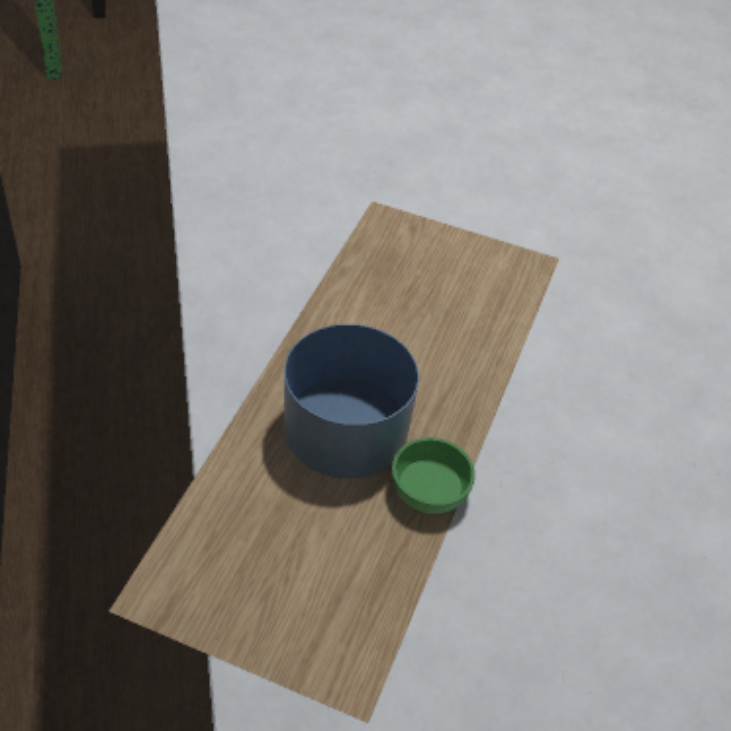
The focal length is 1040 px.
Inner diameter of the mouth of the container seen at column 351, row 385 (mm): 123 millimeters
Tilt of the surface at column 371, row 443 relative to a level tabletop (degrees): 89 deg
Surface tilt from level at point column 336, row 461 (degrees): 88 deg
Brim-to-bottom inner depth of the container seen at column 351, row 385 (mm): 78 millimeters
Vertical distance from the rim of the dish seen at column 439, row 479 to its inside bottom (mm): 23 millimeters
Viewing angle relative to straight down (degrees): 43 deg
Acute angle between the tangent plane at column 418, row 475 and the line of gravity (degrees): 89 deg
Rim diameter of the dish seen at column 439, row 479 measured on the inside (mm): 70 millimeters
